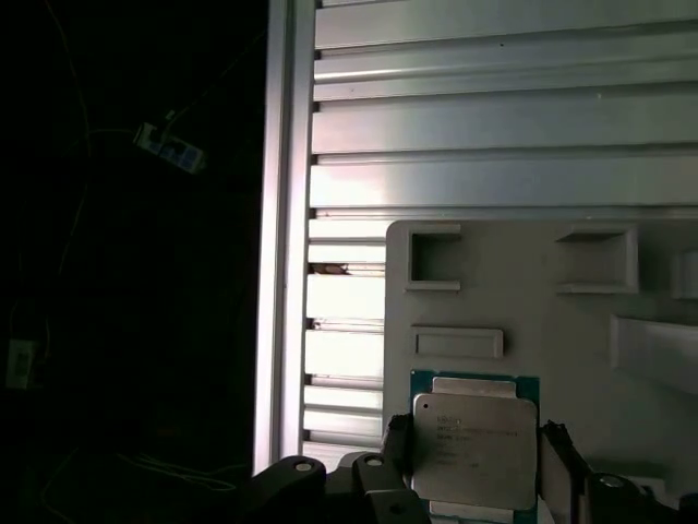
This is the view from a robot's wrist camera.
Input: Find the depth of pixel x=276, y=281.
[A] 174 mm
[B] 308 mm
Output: B
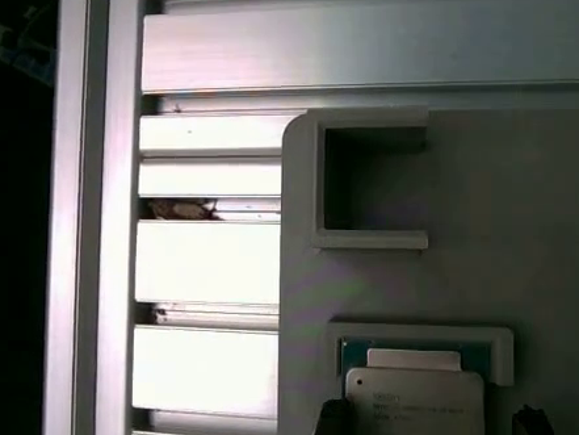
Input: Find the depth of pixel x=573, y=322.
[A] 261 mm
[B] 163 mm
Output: B
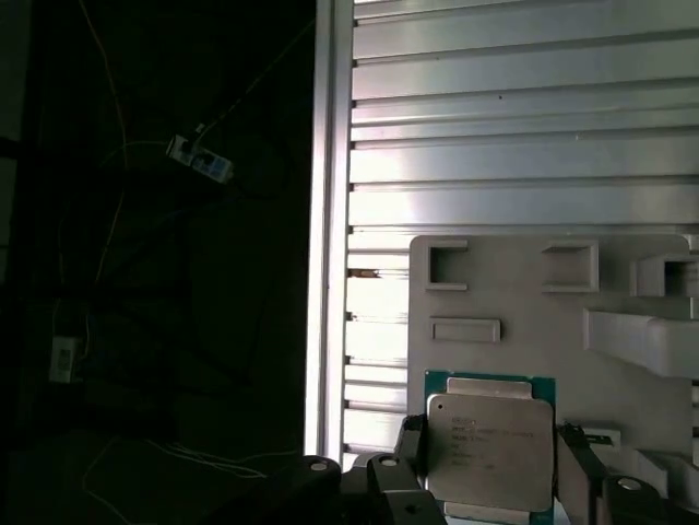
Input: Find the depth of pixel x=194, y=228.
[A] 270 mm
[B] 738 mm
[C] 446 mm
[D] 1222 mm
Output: D
